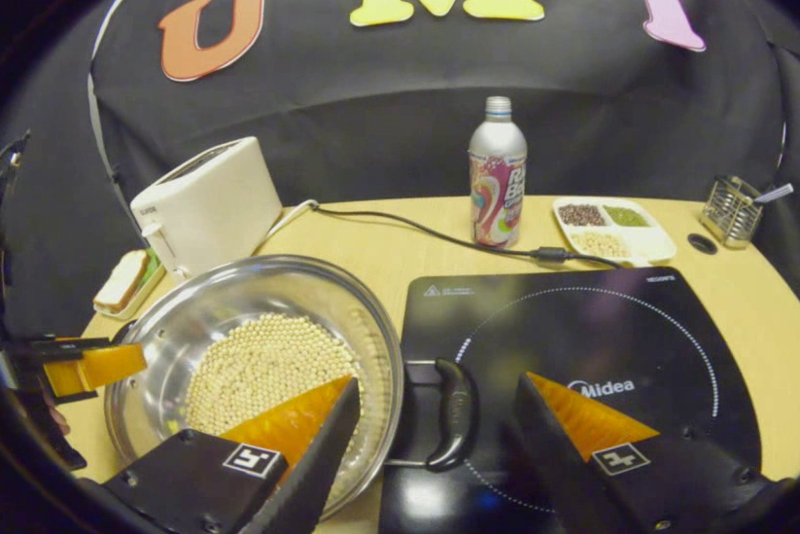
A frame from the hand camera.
Does the bottle measure less than 2.5 centimetres from side to side?
no
How far are the black induction cooktop seen at x=586, y=333 and the pot seen at x=236, y=295 from each other? Round it.
31 centimetres
Compute the depth of the bottle in camera coordinates. Round it.
32 centimetres
Find the distance between the pot and the camera. Round it.
26 centimetres
